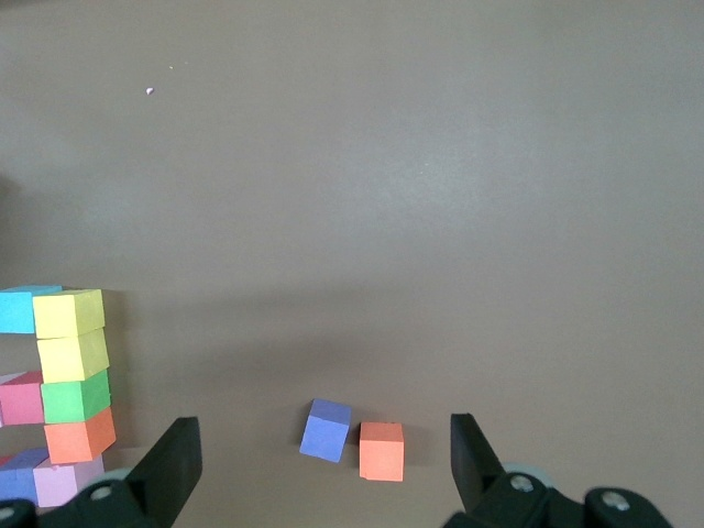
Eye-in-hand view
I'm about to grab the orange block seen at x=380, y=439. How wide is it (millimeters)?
60 mm
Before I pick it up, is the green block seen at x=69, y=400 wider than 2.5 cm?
yes
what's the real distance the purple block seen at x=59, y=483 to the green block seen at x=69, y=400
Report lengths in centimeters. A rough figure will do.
12 cm
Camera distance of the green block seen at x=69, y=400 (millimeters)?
596 mm
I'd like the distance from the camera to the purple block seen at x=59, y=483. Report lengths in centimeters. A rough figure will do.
60 cm
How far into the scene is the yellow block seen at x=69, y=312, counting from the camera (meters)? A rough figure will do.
0.58 m
